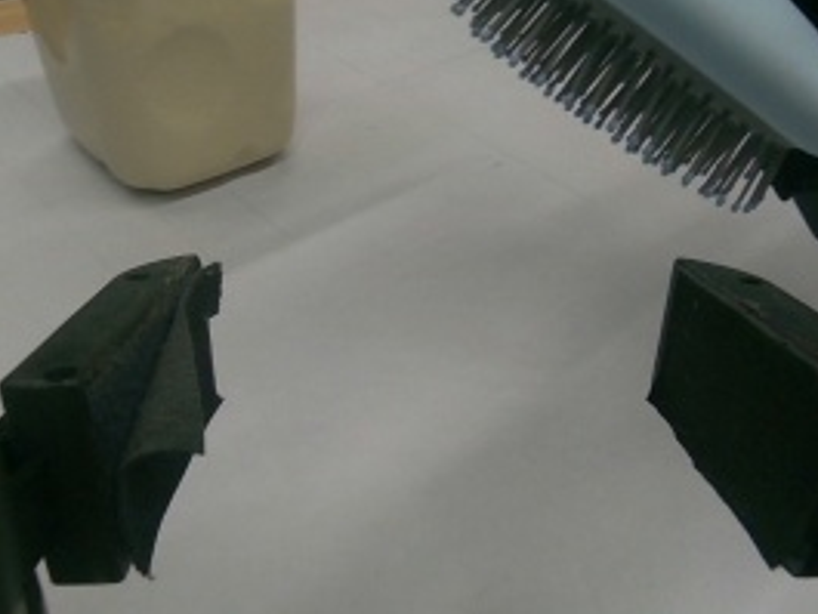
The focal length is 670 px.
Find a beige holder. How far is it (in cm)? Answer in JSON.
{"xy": [168, 47], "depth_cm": 22.2}
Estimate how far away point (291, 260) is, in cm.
25.1
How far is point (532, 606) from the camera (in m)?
0.169
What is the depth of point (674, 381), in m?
0.104
